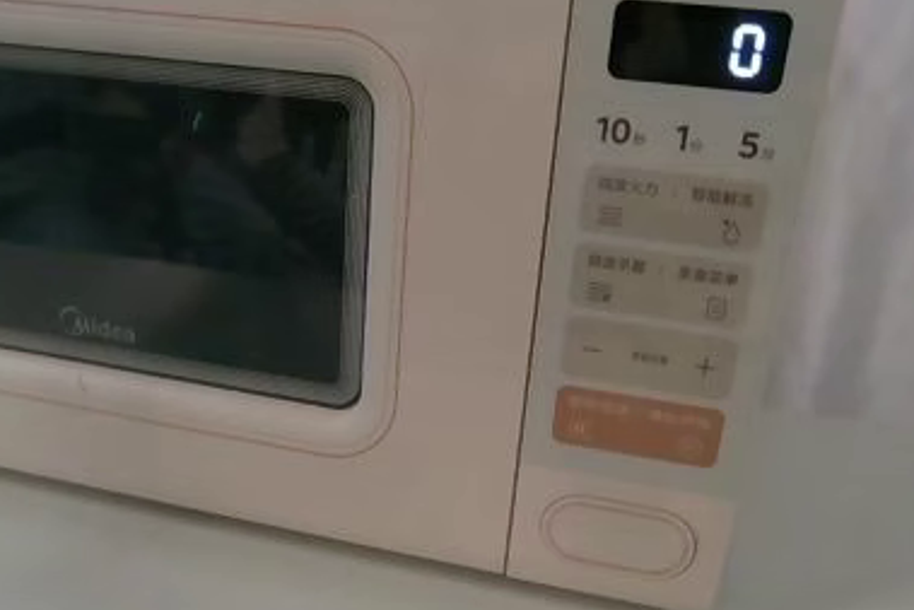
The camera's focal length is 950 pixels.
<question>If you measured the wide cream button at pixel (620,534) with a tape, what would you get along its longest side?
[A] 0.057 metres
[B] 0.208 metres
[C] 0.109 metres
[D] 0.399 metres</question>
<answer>[A] 0.057 metres</answer>
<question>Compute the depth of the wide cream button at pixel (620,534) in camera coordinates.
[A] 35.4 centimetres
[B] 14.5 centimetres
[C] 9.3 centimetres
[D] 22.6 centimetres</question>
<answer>[A] 35.4 centimetres</answer>
